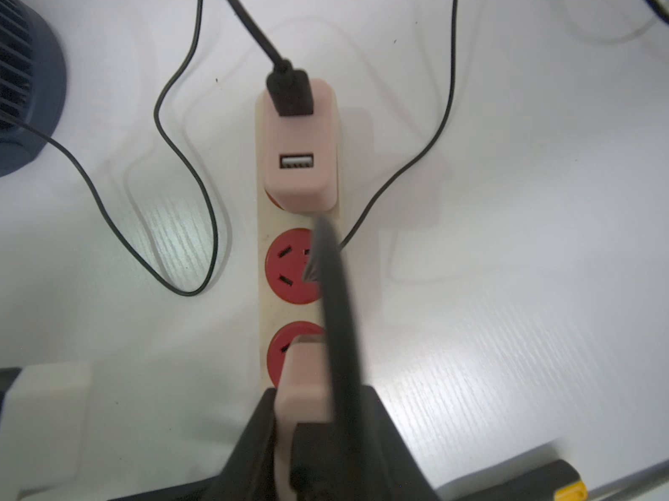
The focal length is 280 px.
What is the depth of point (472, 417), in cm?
16.3
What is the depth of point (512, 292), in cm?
16.6
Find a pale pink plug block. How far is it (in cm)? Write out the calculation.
Location: (301, 187)
Endpoints: (263, 145), (337, 145)
Apparent size = 337 - 263 = 74 px
True size ~ 2.8 cm
Distance = focal length * true size / apparent size = 280 * 2.8 / 74 = 10.6 cm
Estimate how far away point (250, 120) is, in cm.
19.8
